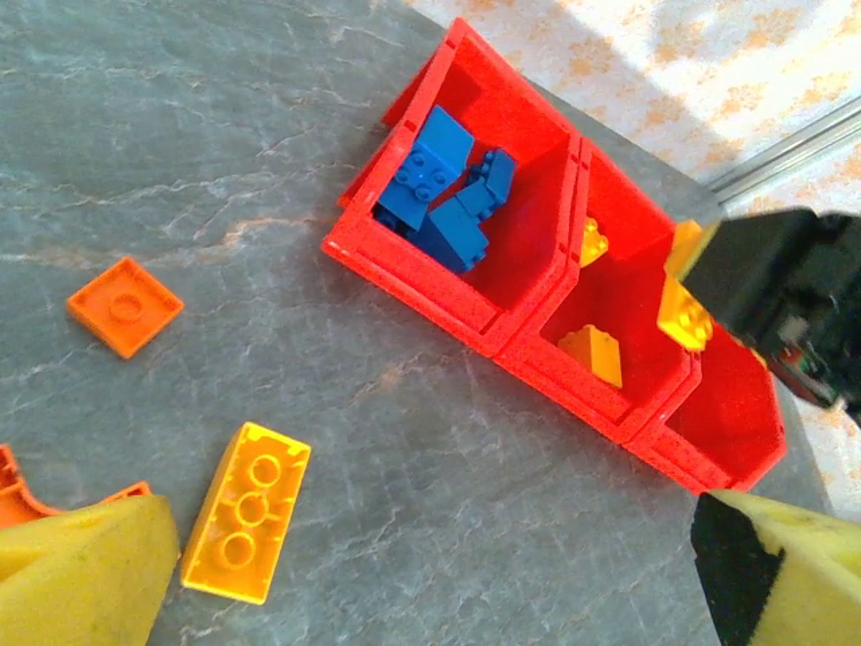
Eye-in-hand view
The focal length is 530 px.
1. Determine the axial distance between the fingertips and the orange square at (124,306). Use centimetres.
Approximately 13.2 cm.
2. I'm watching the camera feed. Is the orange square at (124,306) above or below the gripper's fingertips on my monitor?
Above.
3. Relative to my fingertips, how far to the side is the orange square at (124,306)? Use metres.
0.130 m left.
